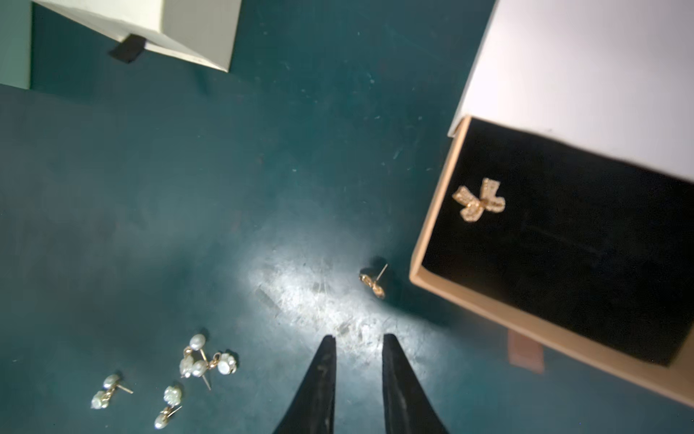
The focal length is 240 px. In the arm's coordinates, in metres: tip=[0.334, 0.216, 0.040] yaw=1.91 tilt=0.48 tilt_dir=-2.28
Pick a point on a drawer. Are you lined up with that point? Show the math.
Drawer: at (526, 322)
Spot straight below the gripper: (374, 315)
Error right in the image ≈ 0.055 m
Error up in the image ≈ 0.019 m (as if seen from straight overhead; perspective puts the point's pixel below the landing spot)
Image right, in the arm's axes = (cos(yaw), sin(yaw)) = (cos(1.91), sin(1.91)) = (-0.333, 0.943)
Image up, in the arm's axes = (-sin(yaw), cos(yaw)) = (-0.943, -0.333)
Move = error right · image right + error up · image up = 0.055 · (-0.333, 0.943) + 0.019 · (-0.943, -0.333) = (-0.036, 0.046) m
Goal = tip + move = (0.334, 0.216) + (-0.036, 0.046) = (0.298, 0.262) m
Distance to move = √((-0.036)² + 0.046²) = 0.058 m
Lined up (within 0.02 m)? 0.058 ≥ 0.02, so no
